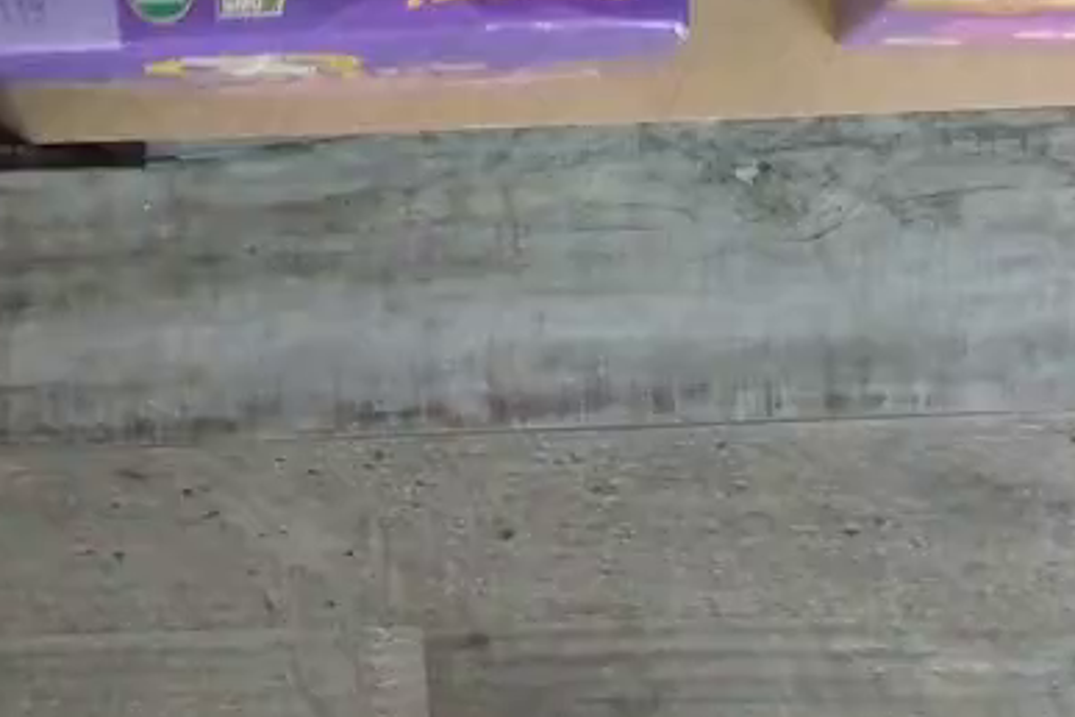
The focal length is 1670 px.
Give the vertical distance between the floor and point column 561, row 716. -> Approx. 0.0 cm.
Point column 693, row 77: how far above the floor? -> Approx. 7.0 cm.
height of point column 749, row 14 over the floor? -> Approx. 7.1 cm.
